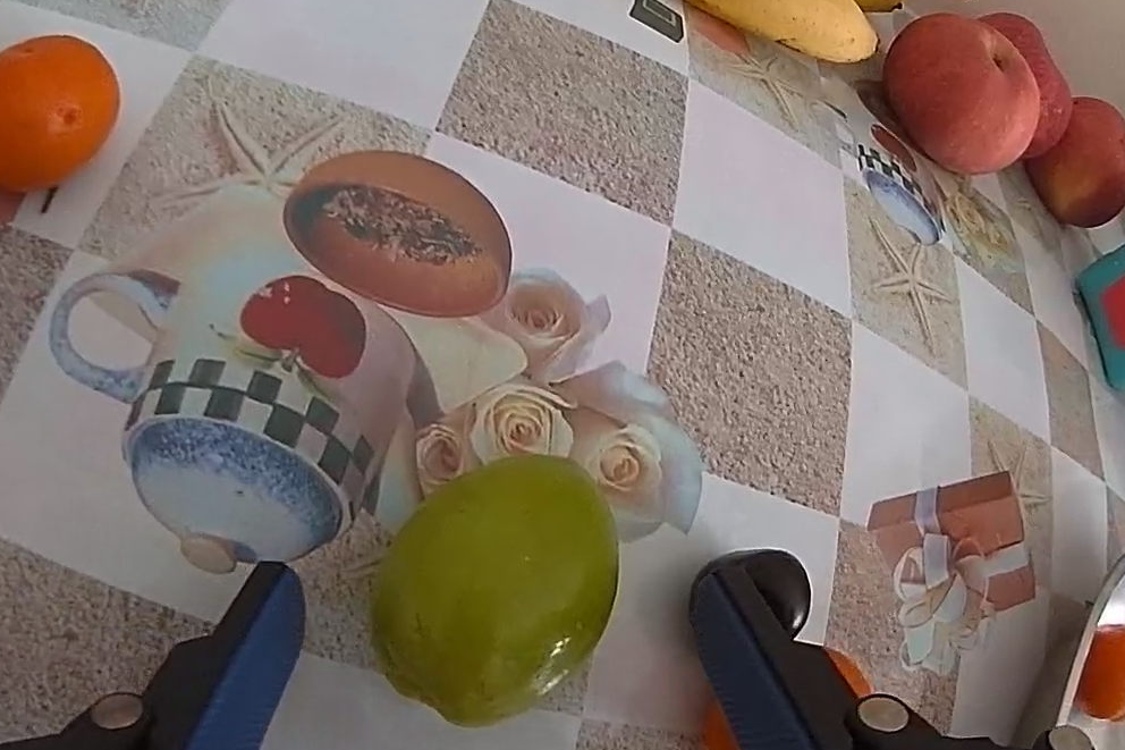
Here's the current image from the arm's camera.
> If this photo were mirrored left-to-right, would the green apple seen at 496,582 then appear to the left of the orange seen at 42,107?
yes
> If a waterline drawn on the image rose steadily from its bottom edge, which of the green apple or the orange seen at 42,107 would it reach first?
the green apple
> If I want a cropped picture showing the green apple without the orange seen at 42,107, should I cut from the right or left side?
left
